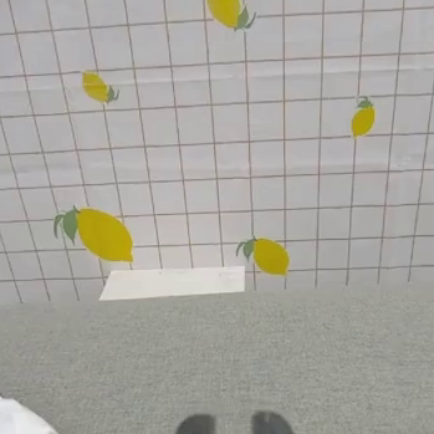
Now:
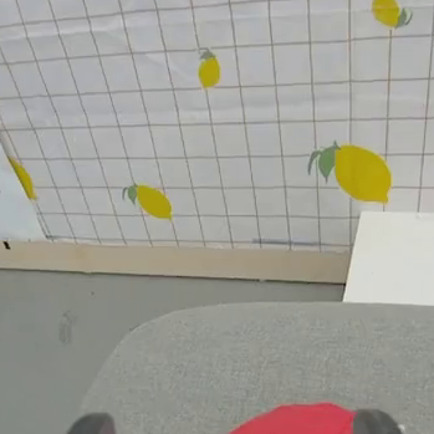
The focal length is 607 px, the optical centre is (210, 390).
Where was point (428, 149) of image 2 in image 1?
[158, 210]
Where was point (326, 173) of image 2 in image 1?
[71, 235]
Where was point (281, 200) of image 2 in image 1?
[35, 265]
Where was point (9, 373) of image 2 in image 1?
out of view
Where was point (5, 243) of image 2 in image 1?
out of view
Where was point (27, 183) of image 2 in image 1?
out of view
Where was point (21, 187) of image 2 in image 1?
out of view
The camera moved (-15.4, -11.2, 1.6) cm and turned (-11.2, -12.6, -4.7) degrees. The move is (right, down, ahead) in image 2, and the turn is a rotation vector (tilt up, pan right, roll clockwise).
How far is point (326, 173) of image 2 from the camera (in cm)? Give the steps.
Match in image 1: (71, 235)
Lens distortion: small
Corrected for the turn = (71, 235) rotated by (11.2, 12.6, 4.7) degrees = (221, 99)
Parallax in x = 221 - 326 = -105 px
Pixels from centre = 221 - 210 = 11 px
Depth = (focal length × move right - pixels from centre × move ahead) / parallax = (607 × (-15.4) - 11 × 1.6) / (-105) = (-9347.8 - 17.6) / (-105) = -9365.4 / (-105) = 89.2 cm
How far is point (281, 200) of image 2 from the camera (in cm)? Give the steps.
Match in image 1: (35, 265)
Lens distortion: small
Corrected for the turn = (35, 265) rotated by (11.2, 12.6, 4.7) degrees = (183, 132)
Parallax in x = 183 - 281 = -98 px
Pixels from centre = 183 - 210 = -27 px
Depth = (focal length × move right - pixels from centre × move ahead) / parallax = (607 × (-15.4) - (-27) × 1.6) / (-98) = (-9347.8 - (-43.2)) / (-98) = -9304.6 / (-98) = 94.9 cm
